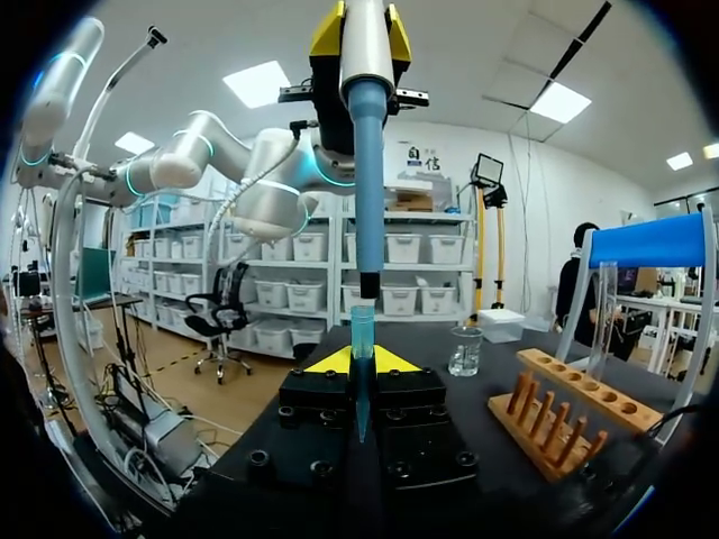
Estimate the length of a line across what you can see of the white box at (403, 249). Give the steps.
Actual span ≈ 23.5 cm
Edges: (403, 234), (403, 263)
Span in the image = 263 - 234 = 29 px
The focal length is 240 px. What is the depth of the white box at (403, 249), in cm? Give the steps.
Depth = focal length × actual span / span in the image = 240 × 23.5 / 29 = 194.5 cm
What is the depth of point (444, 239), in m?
1.83
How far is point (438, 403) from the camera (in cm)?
7.5
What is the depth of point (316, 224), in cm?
232.3
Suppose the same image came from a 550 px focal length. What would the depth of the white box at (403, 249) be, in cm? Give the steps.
Depth = focal length × actual span / span in the image = 550 × 23.5 / 29 = 445.7 cm
